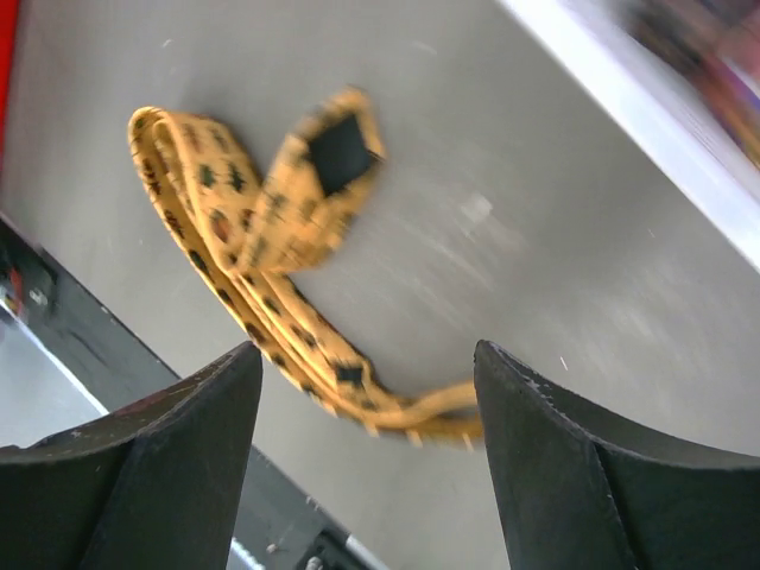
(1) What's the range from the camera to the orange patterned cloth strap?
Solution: roughly 34.7 cm
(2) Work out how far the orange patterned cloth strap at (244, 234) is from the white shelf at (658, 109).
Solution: roughly 27.3 cm
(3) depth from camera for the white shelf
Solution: roughly 16.1 cm
